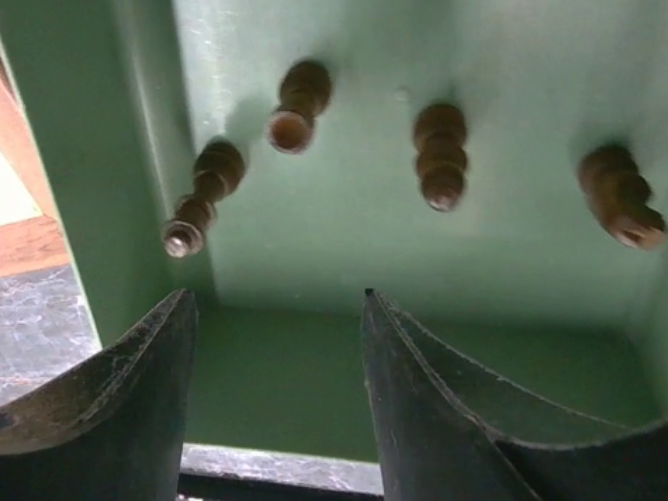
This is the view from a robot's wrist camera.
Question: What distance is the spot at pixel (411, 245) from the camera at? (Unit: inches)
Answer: 8.8 inches

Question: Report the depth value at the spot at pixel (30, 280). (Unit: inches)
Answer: 10.3 inches

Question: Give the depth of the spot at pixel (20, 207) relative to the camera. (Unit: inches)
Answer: 8.0 inches

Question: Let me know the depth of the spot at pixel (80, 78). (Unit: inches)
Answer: 6.3 inches

